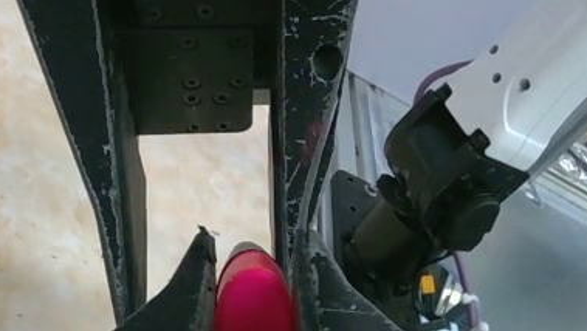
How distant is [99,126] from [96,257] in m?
0.245

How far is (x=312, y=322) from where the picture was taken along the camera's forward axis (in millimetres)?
95

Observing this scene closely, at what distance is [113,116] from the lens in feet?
0.562

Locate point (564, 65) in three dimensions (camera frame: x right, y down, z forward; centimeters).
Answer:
(15.9, -5.9, 40.1)

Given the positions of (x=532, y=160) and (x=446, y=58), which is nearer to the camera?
(x=532, y=160)

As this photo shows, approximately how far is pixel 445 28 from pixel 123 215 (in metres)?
0.644

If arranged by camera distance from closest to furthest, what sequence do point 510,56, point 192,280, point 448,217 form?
point 192,280 → point 510,56 → point 448,217

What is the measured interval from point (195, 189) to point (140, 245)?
0.306 metres

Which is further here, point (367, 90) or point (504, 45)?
point (367, 90)

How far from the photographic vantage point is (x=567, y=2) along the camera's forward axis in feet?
1.314

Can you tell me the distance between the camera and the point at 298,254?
126 millimetres

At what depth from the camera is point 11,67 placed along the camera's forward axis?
47.2cm

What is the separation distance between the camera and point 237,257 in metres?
0.132

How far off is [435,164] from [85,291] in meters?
0.232

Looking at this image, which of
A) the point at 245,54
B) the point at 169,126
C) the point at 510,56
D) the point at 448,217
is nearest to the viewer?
the point at 245,54

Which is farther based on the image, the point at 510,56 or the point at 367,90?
the point at 367,90

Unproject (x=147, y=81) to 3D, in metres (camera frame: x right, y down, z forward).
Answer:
(-0.044, -0.025, 0.200)

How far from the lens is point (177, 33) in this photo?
0.187 meters

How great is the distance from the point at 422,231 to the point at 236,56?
1.025ft

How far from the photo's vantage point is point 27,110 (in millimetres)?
451

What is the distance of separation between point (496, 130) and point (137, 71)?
0.280 m

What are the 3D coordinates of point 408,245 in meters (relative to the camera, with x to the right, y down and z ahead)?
(0.082, 0.058, 0.490)

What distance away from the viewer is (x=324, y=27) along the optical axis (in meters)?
0.168
